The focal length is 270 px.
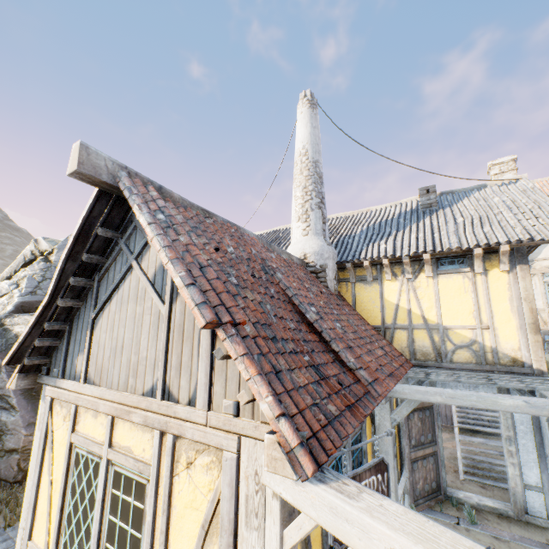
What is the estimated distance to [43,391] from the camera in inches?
166

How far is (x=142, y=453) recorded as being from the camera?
2.85 meters

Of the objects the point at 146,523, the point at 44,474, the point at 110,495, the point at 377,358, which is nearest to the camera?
the point at 146,523

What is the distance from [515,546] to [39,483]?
804cm

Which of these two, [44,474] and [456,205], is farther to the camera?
[456,205]

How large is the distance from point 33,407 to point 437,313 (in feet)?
35.1

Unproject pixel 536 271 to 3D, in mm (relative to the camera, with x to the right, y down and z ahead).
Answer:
(13604, -156, 14250)

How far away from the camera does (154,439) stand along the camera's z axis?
8.98 feet

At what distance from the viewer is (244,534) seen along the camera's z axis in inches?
83.3

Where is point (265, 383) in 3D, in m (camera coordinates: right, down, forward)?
(-0.07, 0.83, 2.10)

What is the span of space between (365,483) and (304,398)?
0.99 meters

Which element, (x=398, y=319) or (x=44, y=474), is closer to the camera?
(x=44, y=474)

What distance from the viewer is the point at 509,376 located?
19.4 feet

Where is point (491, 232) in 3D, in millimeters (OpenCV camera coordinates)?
(5305, -1040, 6723)

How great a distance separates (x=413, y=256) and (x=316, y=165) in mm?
4204

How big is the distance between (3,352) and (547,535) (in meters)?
12.7

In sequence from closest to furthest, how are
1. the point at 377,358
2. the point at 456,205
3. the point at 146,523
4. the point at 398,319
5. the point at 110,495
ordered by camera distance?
1. the point at 146,523
2. the point at 110,495
3. the point at 377,358
4. the point at 398,319
5. the point at 456,205

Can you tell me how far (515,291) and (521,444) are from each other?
3354 mm

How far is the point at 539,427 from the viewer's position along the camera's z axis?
5.86 meters

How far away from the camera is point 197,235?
3701 millimetres

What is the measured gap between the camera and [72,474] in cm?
343

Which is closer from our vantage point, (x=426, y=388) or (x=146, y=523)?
(x=146, y=523)

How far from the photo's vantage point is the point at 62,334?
4188mm
